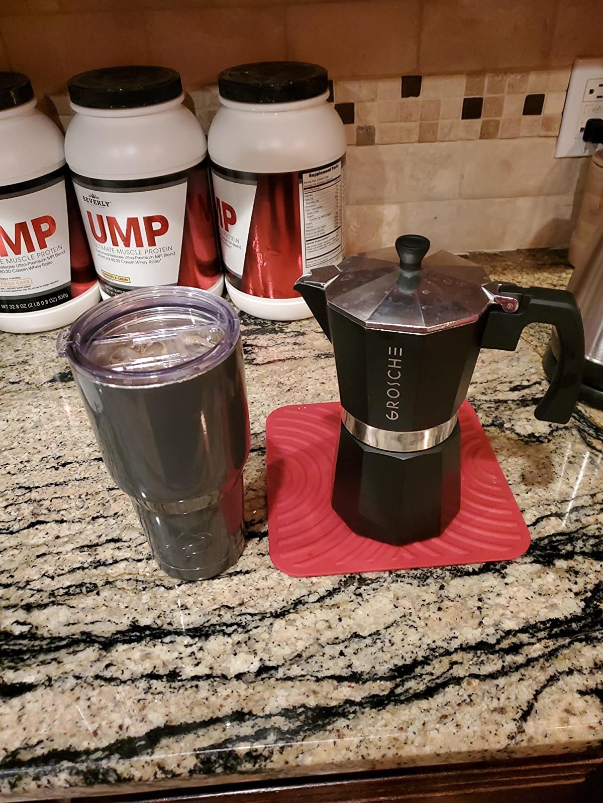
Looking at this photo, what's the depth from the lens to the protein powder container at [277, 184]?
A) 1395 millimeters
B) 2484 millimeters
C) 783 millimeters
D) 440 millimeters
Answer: C
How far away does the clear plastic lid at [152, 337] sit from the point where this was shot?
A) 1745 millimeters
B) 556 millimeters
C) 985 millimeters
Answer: B
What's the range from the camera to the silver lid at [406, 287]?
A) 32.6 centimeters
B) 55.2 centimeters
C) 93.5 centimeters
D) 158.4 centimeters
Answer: B
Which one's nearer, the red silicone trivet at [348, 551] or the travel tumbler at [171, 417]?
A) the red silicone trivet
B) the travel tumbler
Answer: B
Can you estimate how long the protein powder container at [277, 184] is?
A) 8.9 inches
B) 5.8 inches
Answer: A
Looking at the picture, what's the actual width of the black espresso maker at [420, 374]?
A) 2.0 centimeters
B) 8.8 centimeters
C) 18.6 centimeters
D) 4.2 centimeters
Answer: C
